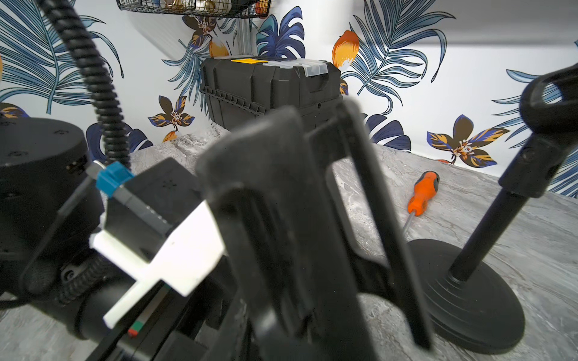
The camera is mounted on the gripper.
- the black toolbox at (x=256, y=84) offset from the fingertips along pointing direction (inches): 16.0
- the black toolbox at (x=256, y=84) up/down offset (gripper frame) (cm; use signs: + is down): -6.0
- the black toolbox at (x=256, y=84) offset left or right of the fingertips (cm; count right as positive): -5.5
